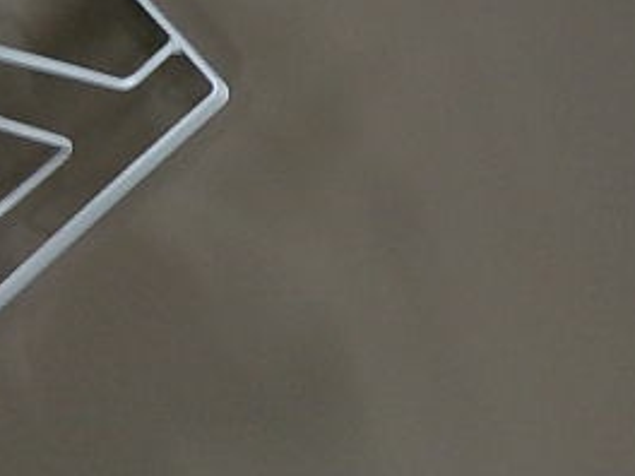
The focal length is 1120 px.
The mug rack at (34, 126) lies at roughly 449 millimeters from the camera.
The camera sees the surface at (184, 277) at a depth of 433 millimeters.
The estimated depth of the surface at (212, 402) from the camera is 427 millimeters.
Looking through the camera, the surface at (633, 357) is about 392 millimeters away.
